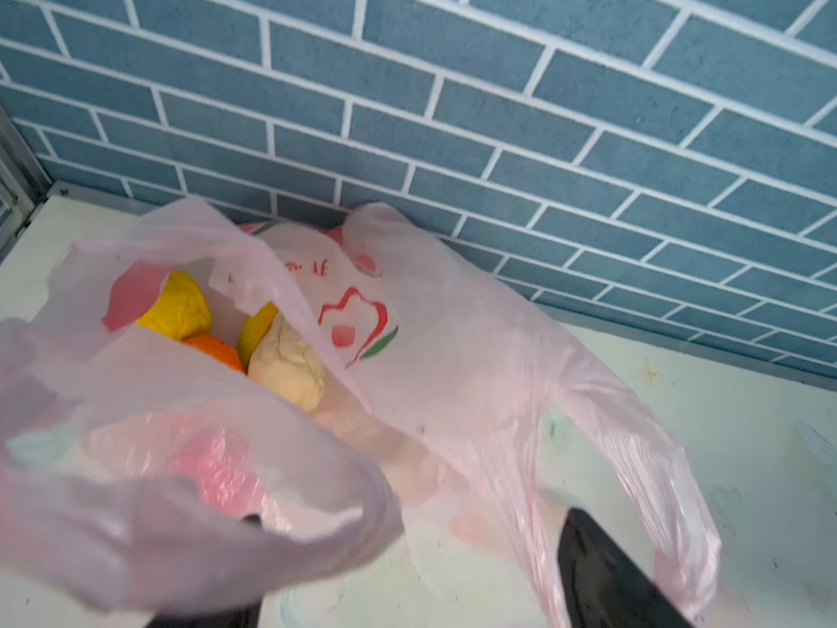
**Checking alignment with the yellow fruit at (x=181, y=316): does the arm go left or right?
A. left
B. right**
A. left

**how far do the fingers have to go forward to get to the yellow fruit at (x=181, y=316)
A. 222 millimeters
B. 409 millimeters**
A. 222 millimeters

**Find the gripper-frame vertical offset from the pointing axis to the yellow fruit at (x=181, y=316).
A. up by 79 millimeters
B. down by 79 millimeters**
B. down by 79 millimeters

